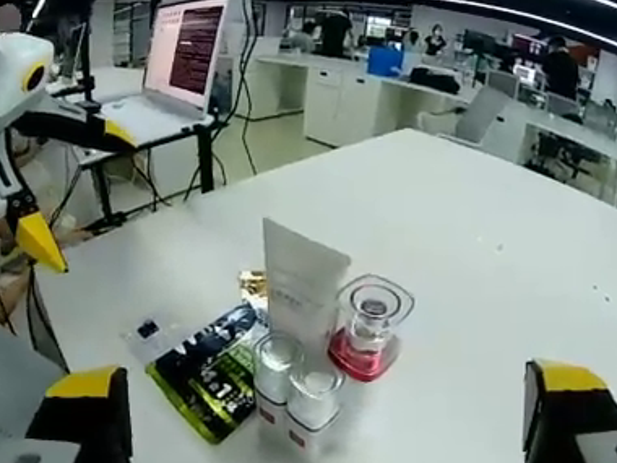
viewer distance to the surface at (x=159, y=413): 26.3 cm
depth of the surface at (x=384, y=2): 453.6 cm
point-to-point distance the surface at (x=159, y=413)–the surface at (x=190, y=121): 49.6 cm
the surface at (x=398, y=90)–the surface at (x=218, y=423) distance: 285.3 cm
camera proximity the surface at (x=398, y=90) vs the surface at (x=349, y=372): the surface at (x=349, y=372)
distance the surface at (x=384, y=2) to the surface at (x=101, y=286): 577.9 cm
